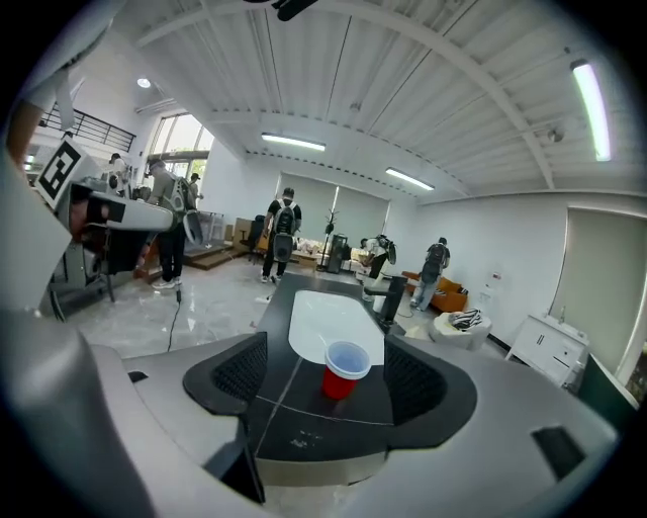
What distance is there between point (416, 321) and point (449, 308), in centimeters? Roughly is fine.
Roughly 98 centimeters in a straight line.
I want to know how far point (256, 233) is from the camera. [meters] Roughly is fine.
I'd say 3.92 meters.
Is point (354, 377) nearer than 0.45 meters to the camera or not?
Yes.
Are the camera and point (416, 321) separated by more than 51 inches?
Yes.
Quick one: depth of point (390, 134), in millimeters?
1939 millimeters.
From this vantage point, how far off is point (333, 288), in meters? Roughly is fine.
Close to 0.77 meters.
